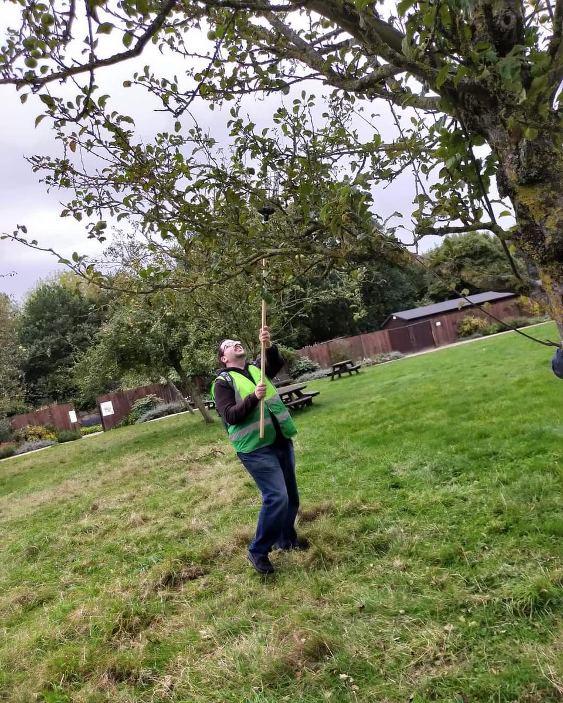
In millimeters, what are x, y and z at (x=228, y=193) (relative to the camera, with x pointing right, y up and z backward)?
(-377, 1126, -3551)

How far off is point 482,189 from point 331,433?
7.36 meters

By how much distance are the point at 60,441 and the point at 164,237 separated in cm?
2481

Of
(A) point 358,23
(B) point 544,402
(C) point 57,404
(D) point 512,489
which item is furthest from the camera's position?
(C) point 57,404

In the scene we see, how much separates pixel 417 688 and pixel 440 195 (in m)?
2.74

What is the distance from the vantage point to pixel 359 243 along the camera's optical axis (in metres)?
2.83

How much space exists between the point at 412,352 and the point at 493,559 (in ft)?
94.1

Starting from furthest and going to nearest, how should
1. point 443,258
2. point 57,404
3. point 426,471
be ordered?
point 57,404 → point 426,471 → point 443,258

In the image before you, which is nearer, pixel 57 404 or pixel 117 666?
pixel 117 666

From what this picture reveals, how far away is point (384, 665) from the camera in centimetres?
255

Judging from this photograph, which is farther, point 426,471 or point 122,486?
point 122,486

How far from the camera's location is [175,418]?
22328mm

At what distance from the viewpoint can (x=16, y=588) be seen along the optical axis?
4.74 metres

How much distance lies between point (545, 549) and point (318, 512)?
7.01 feet

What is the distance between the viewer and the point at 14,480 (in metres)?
14.1

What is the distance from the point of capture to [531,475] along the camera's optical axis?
4711 mm

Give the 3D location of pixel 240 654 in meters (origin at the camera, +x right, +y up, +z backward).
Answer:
(-0.24, -1.74, -2.87)

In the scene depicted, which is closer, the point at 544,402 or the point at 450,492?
the point at 450,492

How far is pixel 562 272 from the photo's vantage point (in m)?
2.01

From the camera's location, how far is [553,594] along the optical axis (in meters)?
2.82

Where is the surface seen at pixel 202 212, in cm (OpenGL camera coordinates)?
(-57, 100, -362)

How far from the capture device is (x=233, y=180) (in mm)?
3787

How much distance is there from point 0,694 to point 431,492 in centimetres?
372
